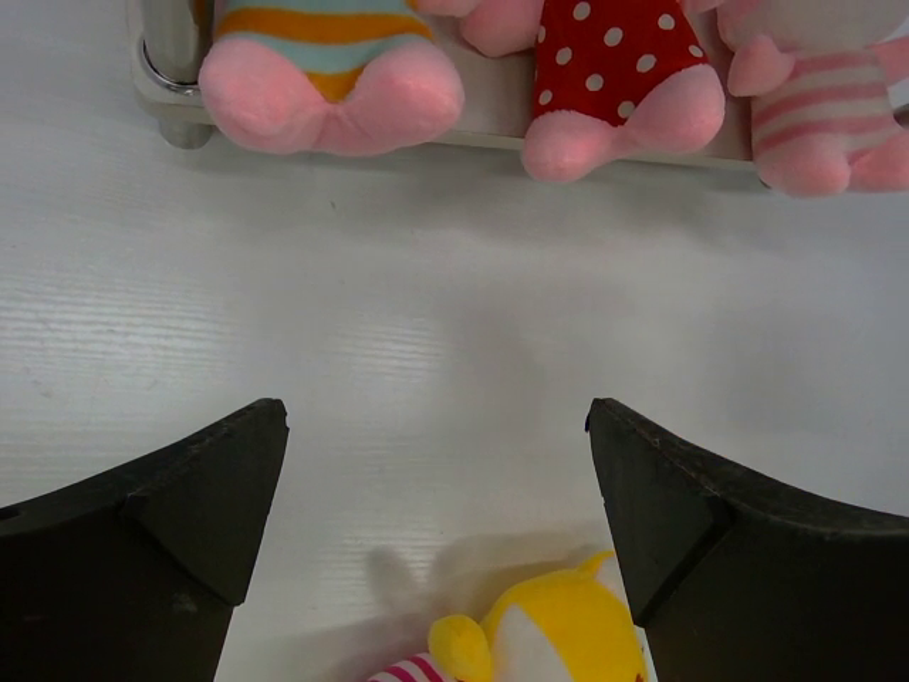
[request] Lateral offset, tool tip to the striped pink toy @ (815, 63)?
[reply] 21.7 centimeters to the right
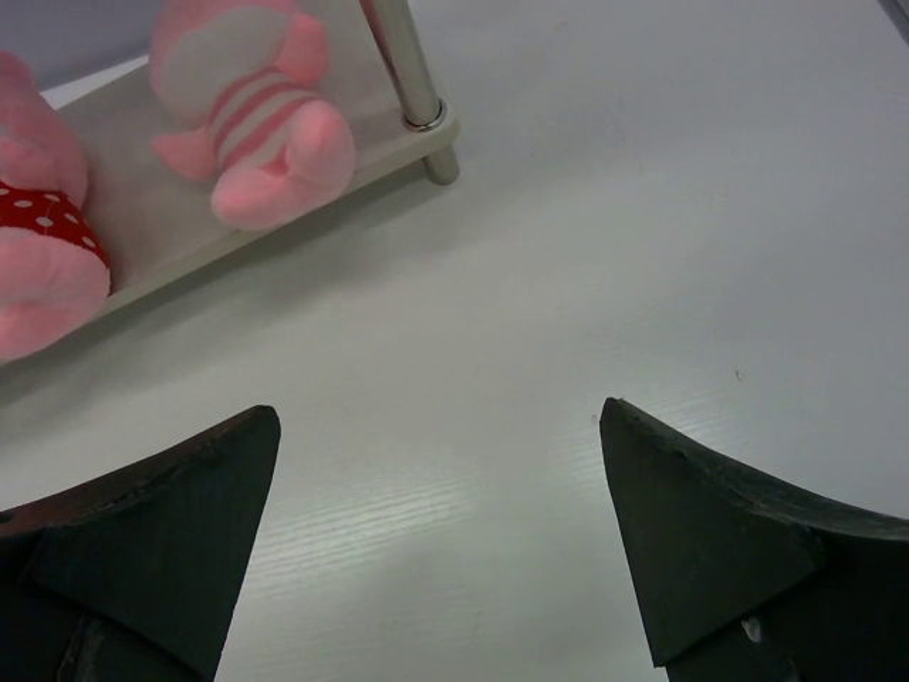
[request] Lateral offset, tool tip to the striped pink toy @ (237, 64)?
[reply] 12.3 centimeters to the left
